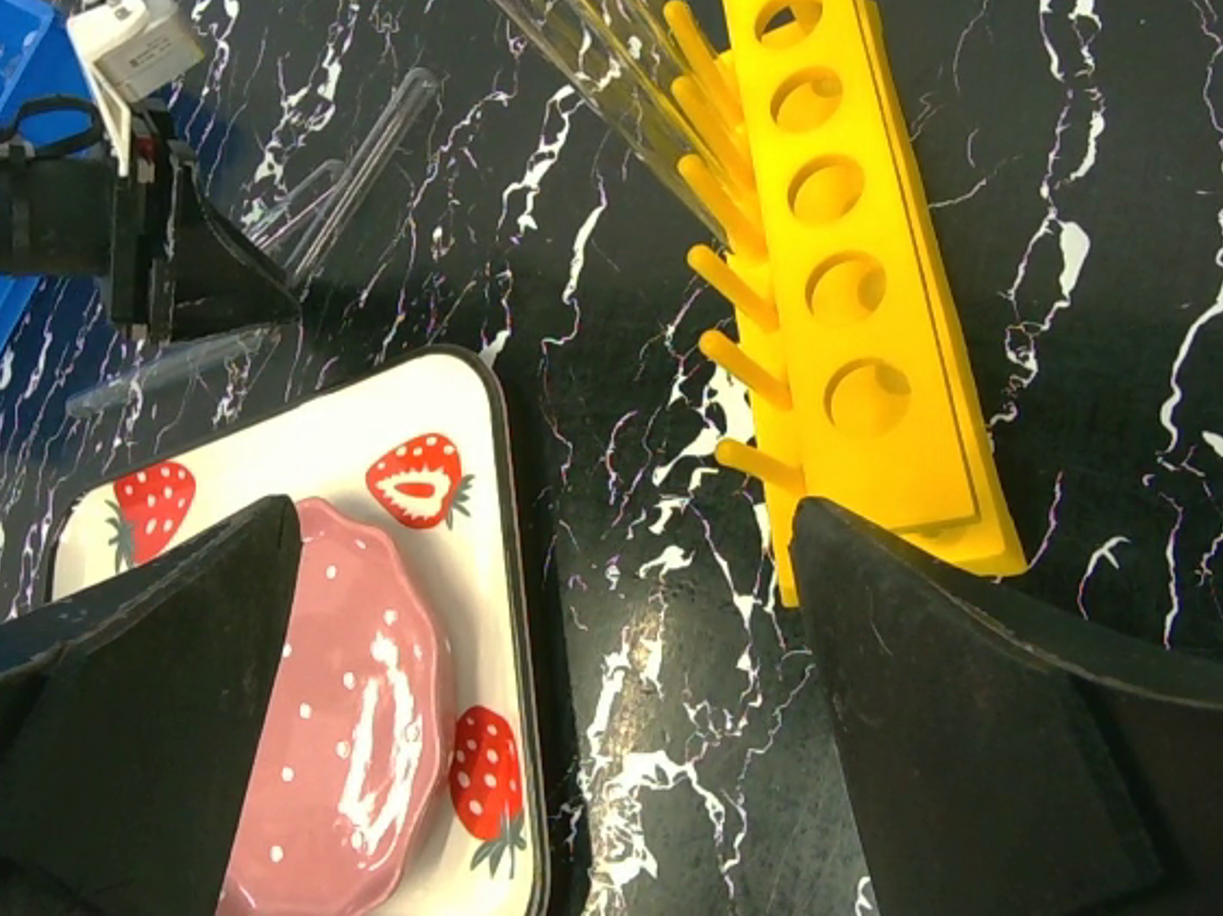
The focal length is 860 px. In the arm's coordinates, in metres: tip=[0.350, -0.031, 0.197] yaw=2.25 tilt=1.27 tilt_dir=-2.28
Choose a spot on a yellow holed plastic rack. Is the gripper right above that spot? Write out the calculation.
Yellow holed plastic rack: pixel (851, 360)
Spot straight below the gripper: (813, 614)
Gap right in the image ~ 0.040 m
Gap up in the image ~ 0.055 m
Image right, in the arm's axes = (cos(yaw), sin(yaw)) = (cos(2.25), sin(2.25)) = (-0.628, 0.778)
Image up, in the arm's axes = (-sin(yaw), cos(yaw)) = (-0.778, -0.628)
Move = gap right * image right + gap up * image up = 0.040 * (-0.628, 0.778) + 0.055 * (-0.778, -0.628) = (-0.068, -0.003) m
New position = tip + move = (0.350, -0.031) + (-0.068, -0.003) = (0.282, -0.034) m
Distance to move = sqrt((-0.068)**2 + (-0.003)**2) = 0.068 m
Lined up (within 0.02 m)? 0.068 >= 0.02, so no
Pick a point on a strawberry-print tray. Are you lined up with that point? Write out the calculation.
Strawberry-print tray: pixel (405, 447)
Spot straight below the gripper: (813, 614)
Gap right in the image ~ -0.187 m
Gap up in the image ~ 0.091 m
Image right, in the arm's axes = (cos(yaw), sin(yaw)) = (cos(2.25), sin(2.25)) = (-0.628, 0.778)
Image up, in the arm's axes = (-sin(yaw), cos(yaw)) = (-0.778, -0.628)
Move = gap right * image right + gap up * image up = -0.187 * (-0.628, 0.778) + 0.091 * (-0.778, -0.628) = (0.047, -0.203) m
New position = tip + move = (0.350, -0.031) + (0.047, -0.203) = (0.397, -0.234) m
Distance to move = sqrt(0.047**2 + (-0.203)**2) = 0.208 m
Lined up (within 0.02 m)? 0.208 >= 0.02, so no
